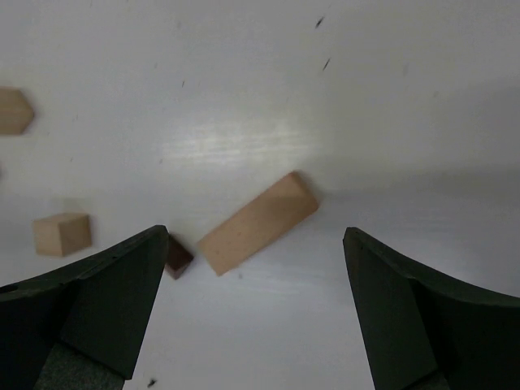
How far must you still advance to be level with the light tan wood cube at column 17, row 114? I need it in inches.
5.4 inches
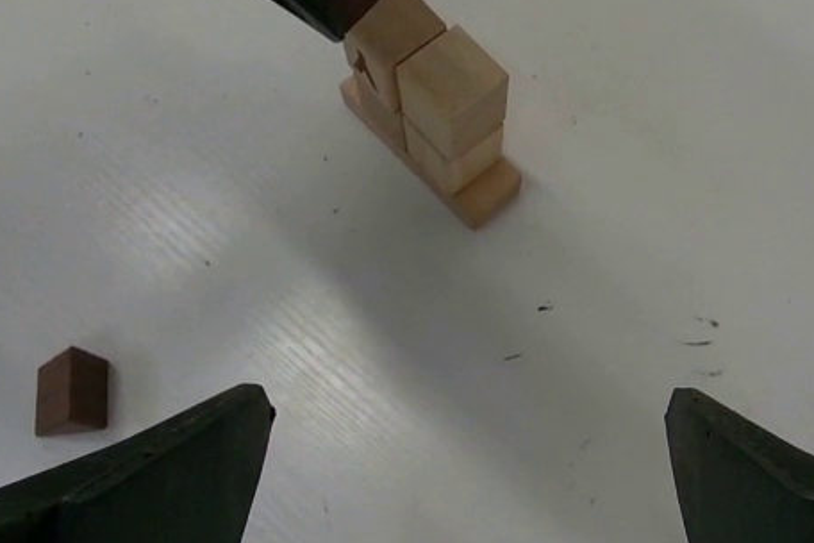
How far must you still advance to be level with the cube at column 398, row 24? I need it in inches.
6.4 inches
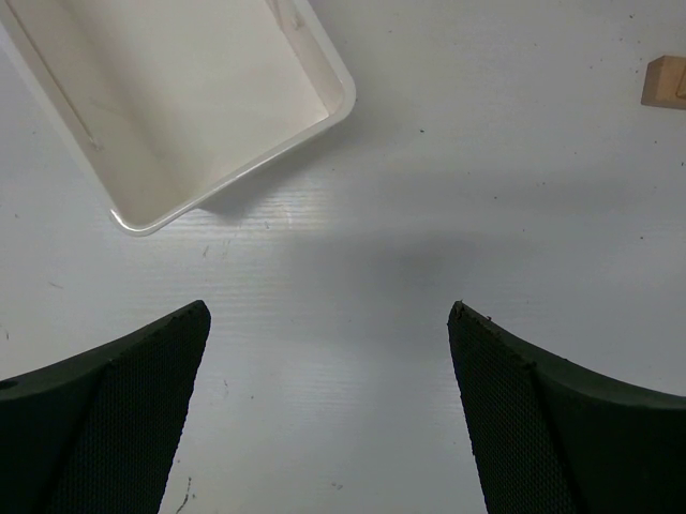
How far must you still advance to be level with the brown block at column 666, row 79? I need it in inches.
7.8 inches
